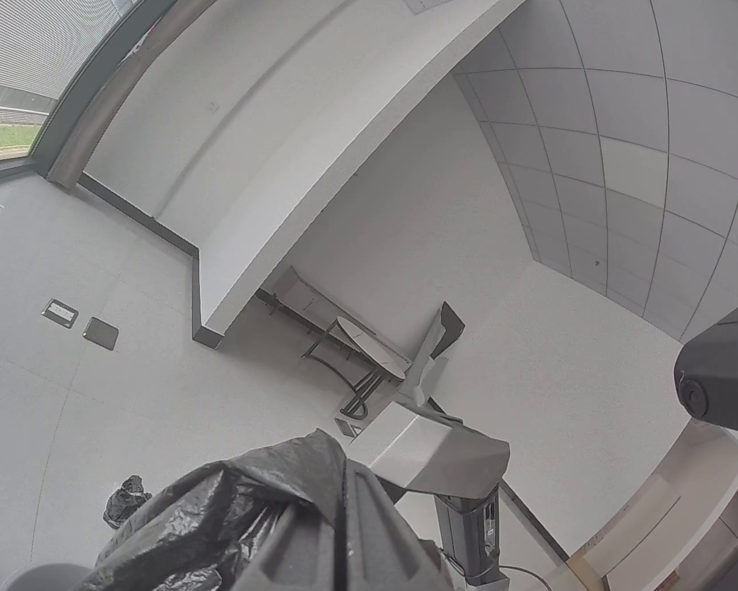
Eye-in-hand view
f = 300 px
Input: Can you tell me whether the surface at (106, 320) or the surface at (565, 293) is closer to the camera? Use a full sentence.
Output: In this photo, of the surface at (106, 320) and the surface at (565, 293), the one closer to the camera is the surface at (106, 320).
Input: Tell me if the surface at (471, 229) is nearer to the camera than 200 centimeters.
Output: No.
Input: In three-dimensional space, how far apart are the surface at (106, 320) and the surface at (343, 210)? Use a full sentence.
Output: The vector from the surface at (106, 320) to the surface at (343, 210) has a length of 212 centimeters.
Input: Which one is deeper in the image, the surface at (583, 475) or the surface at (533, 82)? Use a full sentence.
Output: Of the two, the surface at (533, 82) and the surface at (583, 475), the farther is the surface at (583, 475).
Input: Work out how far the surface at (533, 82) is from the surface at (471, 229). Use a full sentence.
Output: A straight line from the surface at (533, 82) to the surface at (471, 229) would be 183 centimeters long.
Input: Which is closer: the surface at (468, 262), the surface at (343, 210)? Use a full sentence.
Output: Comparing how far the surface at (468, 262) and the surface at (343, 210) are from the camera, the nearer is the surface at (343, 210).
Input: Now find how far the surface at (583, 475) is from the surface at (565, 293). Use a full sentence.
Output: The surface at (565, 293) and the surface at (583, 475) are 237 centimeters apart.
